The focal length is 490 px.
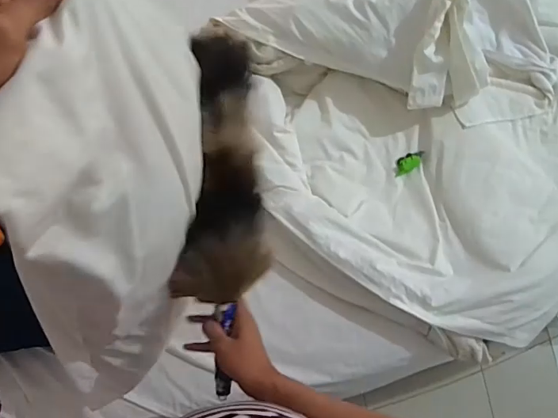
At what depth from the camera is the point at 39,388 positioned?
33.09 inches

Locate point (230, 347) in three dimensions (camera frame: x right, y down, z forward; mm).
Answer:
(-53, 164, 561)

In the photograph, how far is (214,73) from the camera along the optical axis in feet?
1.873

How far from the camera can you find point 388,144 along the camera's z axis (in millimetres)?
1004

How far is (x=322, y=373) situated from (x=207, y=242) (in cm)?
44.5

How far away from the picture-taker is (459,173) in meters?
0.942

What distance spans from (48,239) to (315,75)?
2.694ft

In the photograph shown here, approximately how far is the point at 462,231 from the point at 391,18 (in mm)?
429

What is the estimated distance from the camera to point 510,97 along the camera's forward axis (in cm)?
100.1

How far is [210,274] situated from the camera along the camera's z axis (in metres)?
0.568

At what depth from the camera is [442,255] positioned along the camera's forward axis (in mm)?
896

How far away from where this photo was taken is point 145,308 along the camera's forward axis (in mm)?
566

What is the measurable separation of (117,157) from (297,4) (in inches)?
29.42

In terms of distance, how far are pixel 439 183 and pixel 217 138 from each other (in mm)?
563

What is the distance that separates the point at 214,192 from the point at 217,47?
0.600 ft

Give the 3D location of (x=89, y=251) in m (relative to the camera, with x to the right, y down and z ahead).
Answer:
(-0.149, 0.035, 0.365)

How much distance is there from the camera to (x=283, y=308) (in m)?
0.903

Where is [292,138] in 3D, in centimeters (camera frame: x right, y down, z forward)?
(2.9, -13.9, 96.1)
